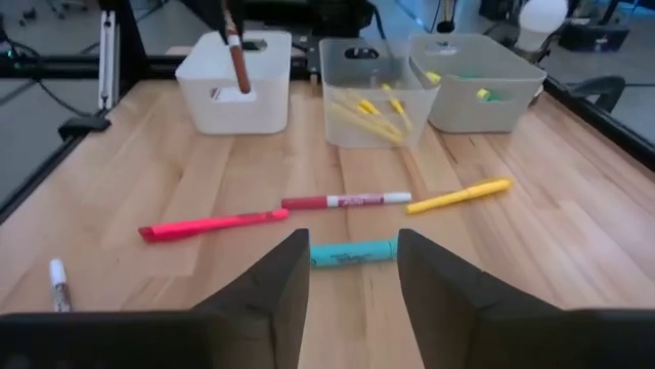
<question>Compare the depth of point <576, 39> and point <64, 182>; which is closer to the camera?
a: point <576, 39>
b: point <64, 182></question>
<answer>b</answer>
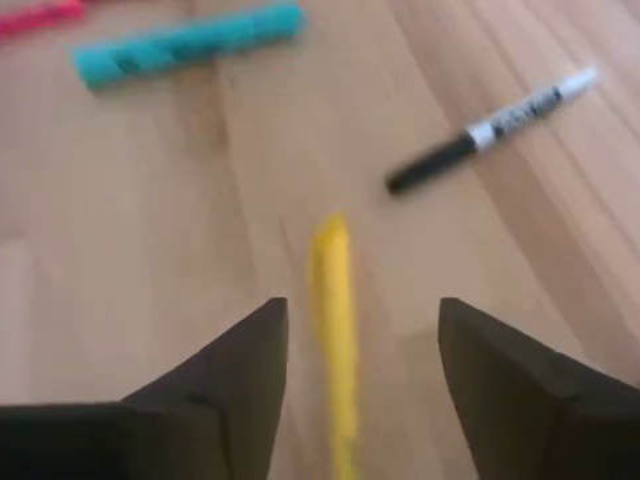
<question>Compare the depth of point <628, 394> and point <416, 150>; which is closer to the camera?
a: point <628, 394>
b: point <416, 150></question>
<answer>a</answer>
